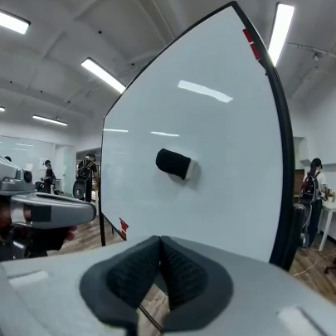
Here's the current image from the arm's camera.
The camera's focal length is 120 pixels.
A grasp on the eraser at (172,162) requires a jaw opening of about 58mm.
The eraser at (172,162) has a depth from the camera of 314mm.
